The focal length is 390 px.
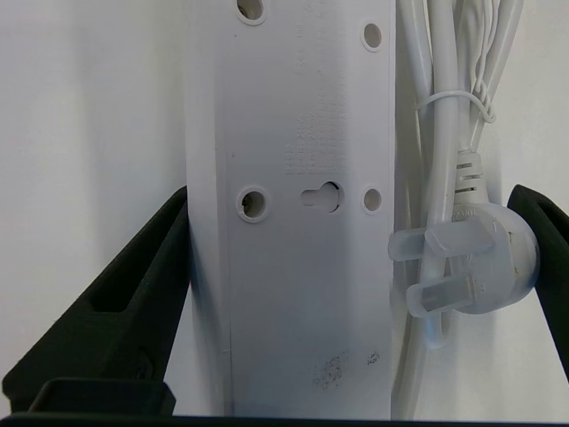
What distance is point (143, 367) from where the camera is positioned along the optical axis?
82 mm

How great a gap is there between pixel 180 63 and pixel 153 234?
57 millimetres

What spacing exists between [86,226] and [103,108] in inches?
1.44

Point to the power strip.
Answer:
(291, 236)

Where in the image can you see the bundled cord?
[446,118]

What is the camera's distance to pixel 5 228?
0.124 metres

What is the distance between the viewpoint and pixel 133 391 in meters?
0.062

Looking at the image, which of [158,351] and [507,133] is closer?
[158,351]

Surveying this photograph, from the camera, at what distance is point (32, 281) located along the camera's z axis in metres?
0.125

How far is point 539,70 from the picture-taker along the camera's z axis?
0.134 m

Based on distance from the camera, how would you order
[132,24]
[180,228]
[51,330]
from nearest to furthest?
[51,330] → [180,228] → [132,24]

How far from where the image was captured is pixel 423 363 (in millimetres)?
137

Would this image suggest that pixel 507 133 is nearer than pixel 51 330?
No

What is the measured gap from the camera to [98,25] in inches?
4.80

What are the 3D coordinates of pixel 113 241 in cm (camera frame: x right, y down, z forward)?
(-5.3, 0.9, 12.6)

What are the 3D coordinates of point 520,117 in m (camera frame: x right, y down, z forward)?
(0.087, -0.036, 0.134)

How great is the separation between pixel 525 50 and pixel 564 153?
0.042m

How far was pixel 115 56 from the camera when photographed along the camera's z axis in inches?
4.84

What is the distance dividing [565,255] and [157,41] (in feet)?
0.423
